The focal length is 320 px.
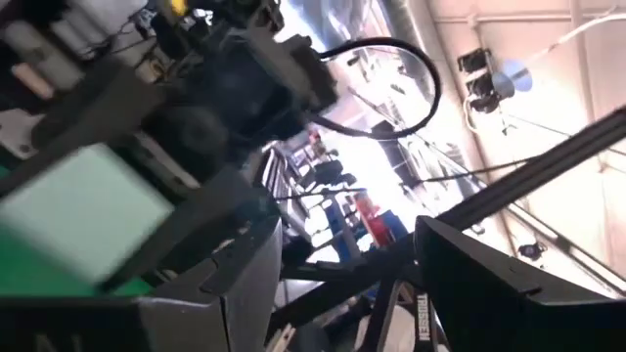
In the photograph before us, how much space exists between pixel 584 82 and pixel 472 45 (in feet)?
4.10

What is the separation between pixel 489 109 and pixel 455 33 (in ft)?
3.17

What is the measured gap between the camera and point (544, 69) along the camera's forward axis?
2826 millimetres

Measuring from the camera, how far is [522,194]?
18.76 inches

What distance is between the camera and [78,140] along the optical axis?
0.10m

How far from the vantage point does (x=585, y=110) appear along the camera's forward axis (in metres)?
2.68

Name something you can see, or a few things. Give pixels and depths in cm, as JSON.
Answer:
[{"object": "mint block", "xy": [88, 225], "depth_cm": 8.8}]

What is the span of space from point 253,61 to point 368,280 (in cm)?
39.5

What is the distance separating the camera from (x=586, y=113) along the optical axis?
2.68m

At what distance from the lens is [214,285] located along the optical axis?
0.06 m

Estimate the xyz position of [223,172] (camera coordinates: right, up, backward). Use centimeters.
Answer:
(-4.6, 0.3, -15.9)

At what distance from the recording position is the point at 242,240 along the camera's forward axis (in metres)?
0.09

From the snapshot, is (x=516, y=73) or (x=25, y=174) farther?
(x=516, y=73)

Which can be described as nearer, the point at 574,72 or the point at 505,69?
the point at 505,69

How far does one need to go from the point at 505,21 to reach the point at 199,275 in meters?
3.72

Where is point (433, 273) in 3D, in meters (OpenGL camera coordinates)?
(0.034, -0.027, -0.090)

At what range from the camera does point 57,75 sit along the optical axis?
15.0 cm

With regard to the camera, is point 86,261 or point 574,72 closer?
point 86,261
